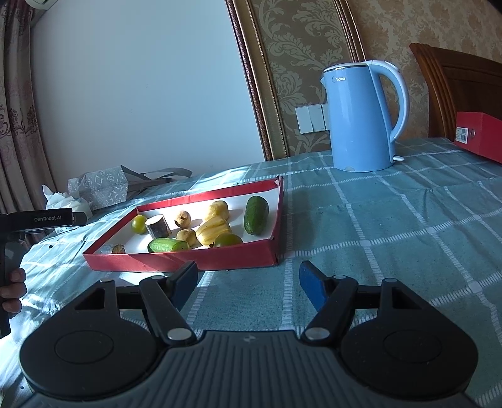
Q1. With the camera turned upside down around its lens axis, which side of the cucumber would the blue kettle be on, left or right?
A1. left

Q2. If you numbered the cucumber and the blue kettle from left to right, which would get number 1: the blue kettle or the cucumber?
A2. the cucumber

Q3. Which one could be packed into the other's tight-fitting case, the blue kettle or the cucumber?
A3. the cucumber

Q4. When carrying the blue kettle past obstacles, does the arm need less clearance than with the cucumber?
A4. no

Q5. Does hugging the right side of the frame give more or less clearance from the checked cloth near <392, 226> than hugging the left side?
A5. less

